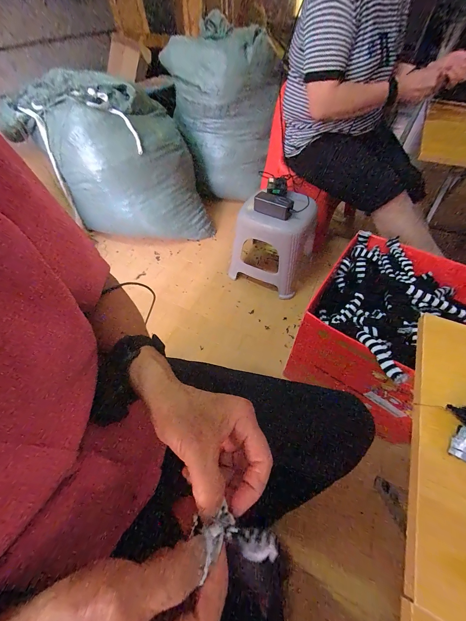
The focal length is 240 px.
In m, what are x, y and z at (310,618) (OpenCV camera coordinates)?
(0.161, 0.641, 0.502)

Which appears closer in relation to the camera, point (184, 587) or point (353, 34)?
point (184, 587)

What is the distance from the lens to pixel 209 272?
1140mm

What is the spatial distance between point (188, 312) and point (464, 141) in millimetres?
1132

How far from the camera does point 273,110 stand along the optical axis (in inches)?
44.01

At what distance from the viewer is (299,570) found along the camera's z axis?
1.802 feet

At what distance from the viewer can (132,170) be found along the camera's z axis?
1.029 meters

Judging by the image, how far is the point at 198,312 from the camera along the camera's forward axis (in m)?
1.002

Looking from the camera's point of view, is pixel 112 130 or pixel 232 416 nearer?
pixel 232 416

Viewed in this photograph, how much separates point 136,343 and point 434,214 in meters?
1.139

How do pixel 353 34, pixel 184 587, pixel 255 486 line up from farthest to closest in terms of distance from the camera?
1. pixel 353 34
2. pixel 255 486
3. pixel 184 587

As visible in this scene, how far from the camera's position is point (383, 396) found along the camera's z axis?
551 millimetres

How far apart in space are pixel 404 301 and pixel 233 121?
1257 mm

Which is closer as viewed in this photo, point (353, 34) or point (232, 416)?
point (232, 416)

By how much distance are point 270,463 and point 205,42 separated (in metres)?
1.735

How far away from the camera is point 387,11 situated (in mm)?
619

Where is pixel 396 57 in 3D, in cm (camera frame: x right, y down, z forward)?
(54.7, -84.6, 80.7)

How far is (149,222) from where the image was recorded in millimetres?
1135

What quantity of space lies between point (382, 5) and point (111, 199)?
1.066 meters

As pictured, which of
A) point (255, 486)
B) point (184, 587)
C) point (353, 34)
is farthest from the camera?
point (353, 34)

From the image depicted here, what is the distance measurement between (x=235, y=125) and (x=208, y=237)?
59.6 centimetres

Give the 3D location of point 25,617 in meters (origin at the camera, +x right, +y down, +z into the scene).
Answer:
(-0.123, 0.182, 0.142)

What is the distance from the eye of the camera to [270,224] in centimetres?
85.0
